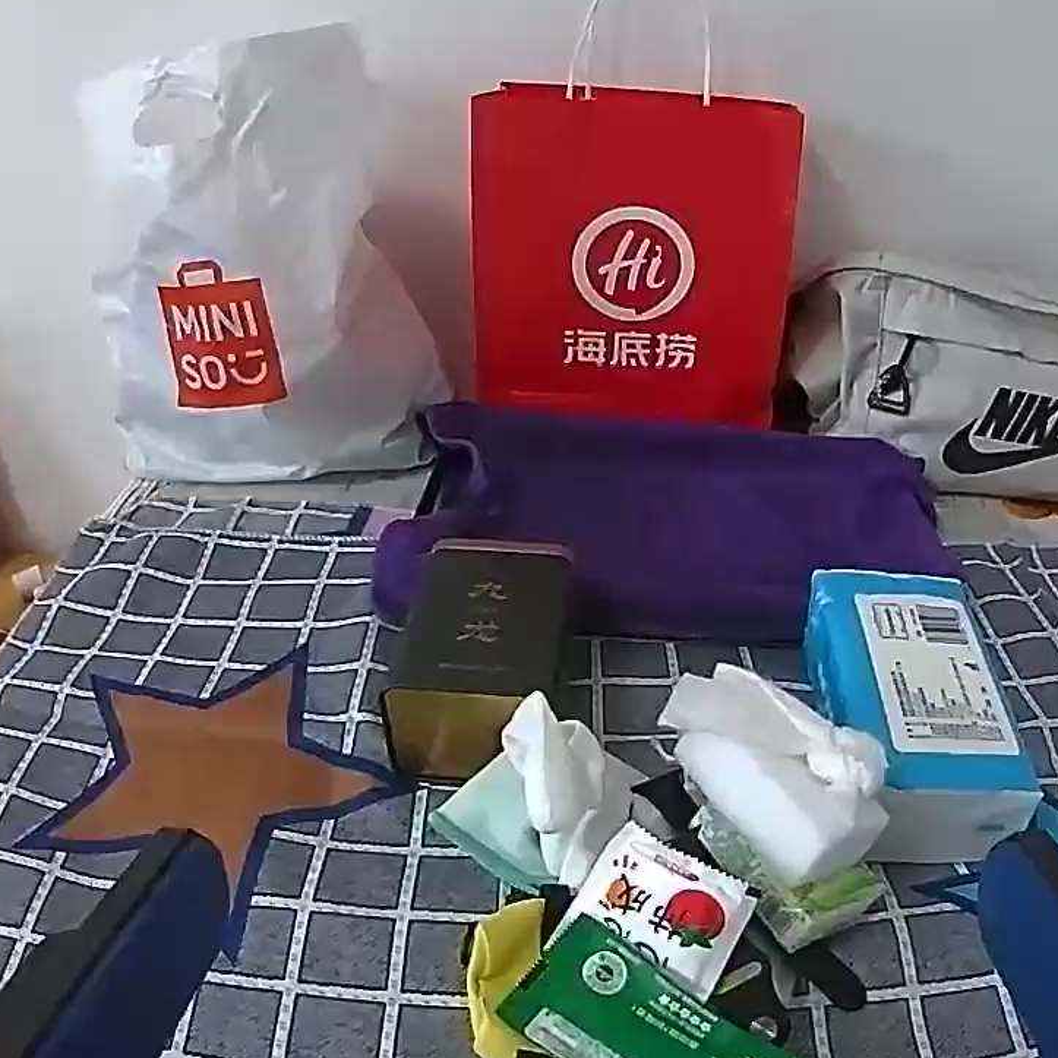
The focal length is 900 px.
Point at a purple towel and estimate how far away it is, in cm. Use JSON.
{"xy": [697, 531], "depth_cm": 60.7}
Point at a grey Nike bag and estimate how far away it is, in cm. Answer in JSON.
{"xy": [1014, 392], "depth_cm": 64.1}
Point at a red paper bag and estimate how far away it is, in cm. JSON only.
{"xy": [632, 221], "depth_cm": 58.9}
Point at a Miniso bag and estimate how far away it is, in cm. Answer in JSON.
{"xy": [267, 340], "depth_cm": 54.0}
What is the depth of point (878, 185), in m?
0.690
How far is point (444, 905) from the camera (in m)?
0.363
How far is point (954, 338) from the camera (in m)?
0.634
